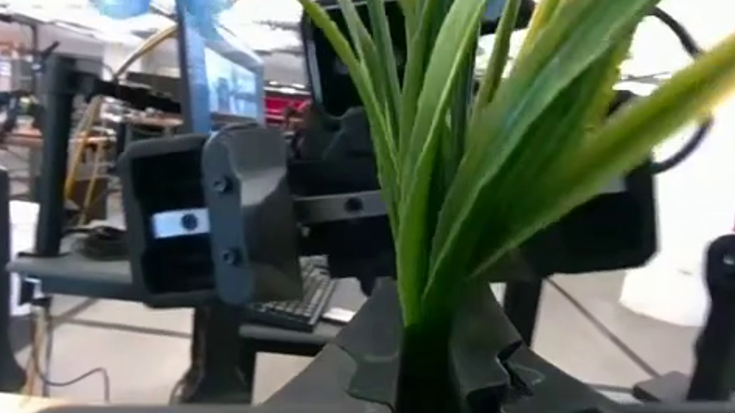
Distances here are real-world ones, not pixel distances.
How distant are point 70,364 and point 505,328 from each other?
2920 mm

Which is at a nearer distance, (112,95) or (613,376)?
(112,95)

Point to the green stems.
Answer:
[442,241]

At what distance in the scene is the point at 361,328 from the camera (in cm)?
7.9

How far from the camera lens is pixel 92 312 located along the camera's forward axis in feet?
10.018

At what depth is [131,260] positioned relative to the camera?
0.609ft

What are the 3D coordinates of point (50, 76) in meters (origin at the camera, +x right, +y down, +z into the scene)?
(-0.604, -0.247, 0.949)

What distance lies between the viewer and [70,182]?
1019 millimetres

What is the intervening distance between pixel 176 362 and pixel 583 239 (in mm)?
2779

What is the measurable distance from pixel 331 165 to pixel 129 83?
1.061 m

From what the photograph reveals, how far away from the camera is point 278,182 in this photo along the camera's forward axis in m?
0.175

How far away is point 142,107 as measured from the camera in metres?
1.135

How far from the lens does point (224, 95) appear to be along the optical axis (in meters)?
1.115

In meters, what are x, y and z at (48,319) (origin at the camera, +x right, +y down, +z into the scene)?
(-0.726, 0.257, 1.129)

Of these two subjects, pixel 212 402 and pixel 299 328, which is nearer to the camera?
pixel 212 402

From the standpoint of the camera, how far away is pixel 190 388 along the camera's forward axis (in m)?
0.627

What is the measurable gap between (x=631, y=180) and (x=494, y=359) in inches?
5.18
